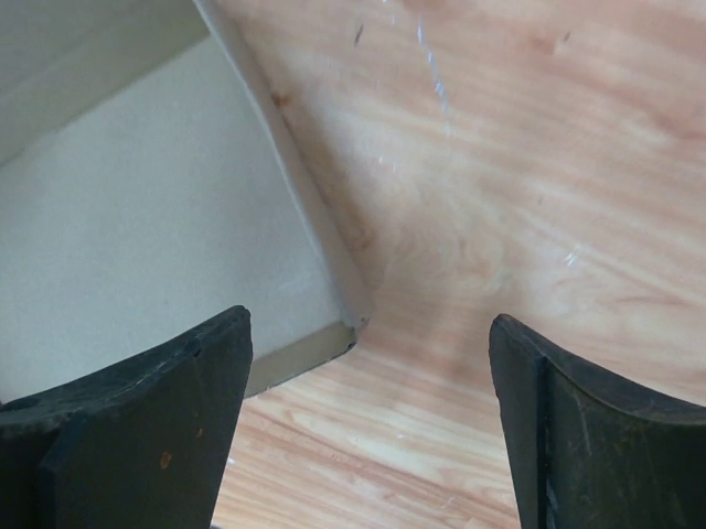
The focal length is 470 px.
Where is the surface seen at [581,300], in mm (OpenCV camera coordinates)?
(95, 15, 188)

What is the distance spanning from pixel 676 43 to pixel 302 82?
0.14 metres

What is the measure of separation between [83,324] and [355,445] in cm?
14.0

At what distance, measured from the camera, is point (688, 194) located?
173 millimetres

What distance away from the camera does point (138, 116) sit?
0.682 ft

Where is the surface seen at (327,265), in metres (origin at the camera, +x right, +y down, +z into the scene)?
(-0.010, 0.000, 0.201)

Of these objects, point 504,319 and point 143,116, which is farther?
point 143,116

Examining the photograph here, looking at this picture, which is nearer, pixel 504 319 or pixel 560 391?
pixel 560 391

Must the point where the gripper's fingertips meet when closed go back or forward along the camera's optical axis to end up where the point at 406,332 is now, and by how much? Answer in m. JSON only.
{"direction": "forward", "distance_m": 0.055}

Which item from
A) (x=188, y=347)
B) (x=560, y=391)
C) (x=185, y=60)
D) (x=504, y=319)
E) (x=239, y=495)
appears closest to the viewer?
(x=560, y=391)

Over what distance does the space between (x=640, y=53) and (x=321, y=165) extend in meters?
0.13

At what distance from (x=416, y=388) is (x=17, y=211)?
0.20m

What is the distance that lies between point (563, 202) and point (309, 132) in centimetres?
10.7

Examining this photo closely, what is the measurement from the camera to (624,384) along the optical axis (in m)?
0.09

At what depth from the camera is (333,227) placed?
201 mm

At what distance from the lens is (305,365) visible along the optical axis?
0.708 feet

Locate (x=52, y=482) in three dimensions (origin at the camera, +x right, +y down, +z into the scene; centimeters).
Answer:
(-4.0, 2.9, 6.6)

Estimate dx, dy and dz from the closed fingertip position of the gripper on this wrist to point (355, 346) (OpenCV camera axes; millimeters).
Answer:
(-4, 19, 61)

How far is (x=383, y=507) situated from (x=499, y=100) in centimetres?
18.9

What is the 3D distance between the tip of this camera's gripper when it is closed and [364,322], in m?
0.06

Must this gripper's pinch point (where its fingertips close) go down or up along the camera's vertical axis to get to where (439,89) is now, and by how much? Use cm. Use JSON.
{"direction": "up", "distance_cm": 8.6}

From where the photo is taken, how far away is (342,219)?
0.20m

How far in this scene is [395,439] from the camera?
21.5 centimetres

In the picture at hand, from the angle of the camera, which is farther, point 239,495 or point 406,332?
point 239,495

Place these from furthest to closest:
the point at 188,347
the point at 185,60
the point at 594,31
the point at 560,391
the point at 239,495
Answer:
1. the point at 239,495
2. the point at 185,60
3. the point at 594,31
4. the point at 188,347
5. the point at 560,391

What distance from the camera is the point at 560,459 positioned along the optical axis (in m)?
0.08

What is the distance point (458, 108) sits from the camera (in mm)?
183
